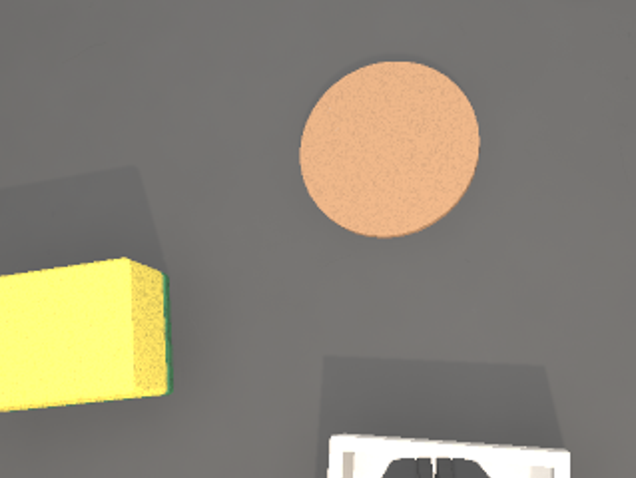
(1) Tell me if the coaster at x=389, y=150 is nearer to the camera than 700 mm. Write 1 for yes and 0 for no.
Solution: 1
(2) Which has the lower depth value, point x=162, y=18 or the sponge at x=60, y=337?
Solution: sponge at x=60, y=337
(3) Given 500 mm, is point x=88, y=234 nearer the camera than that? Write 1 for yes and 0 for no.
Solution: 1
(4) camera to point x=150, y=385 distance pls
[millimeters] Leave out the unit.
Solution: 317
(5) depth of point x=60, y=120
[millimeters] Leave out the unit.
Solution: 401
